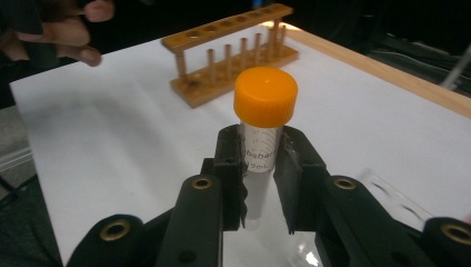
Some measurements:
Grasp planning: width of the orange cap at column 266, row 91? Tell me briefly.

17mm or so.

